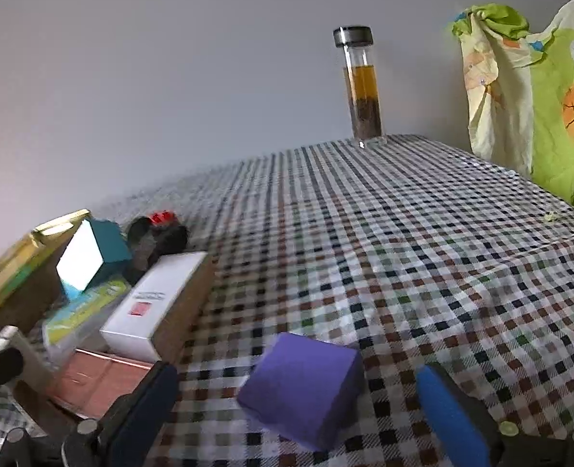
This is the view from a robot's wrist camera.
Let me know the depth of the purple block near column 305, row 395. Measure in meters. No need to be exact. roughly 0.09 meters
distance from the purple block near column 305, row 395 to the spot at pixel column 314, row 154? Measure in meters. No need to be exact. roughly 0.44 meters
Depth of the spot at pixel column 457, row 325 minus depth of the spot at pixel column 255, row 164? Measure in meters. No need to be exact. roughly -0.37 meters
